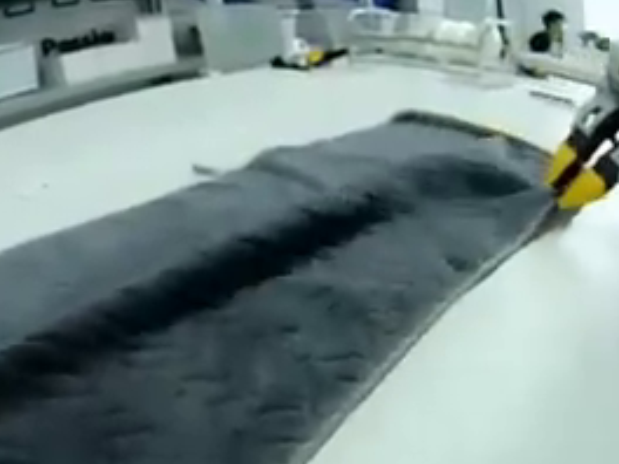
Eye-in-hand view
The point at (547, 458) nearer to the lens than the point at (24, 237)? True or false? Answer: true
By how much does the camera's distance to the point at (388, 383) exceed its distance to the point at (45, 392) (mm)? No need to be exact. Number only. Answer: 32
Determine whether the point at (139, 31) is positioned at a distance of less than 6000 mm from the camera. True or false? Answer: true
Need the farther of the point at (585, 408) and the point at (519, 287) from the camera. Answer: point at (519, 287)
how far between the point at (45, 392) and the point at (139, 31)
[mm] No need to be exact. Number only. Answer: 2647
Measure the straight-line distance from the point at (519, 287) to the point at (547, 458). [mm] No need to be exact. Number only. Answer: 144
